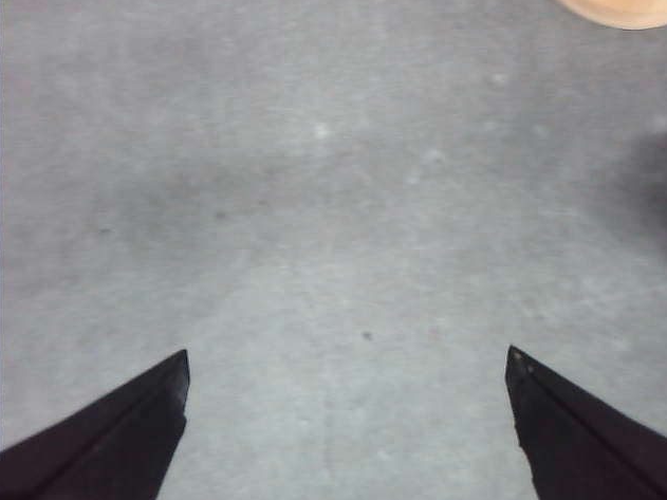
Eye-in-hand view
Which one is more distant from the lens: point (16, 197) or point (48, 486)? point (16, 197)
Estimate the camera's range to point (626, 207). 31.7 centimeters
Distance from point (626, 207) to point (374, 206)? 16.9 centimeters
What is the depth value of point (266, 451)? 30.4 centimeters
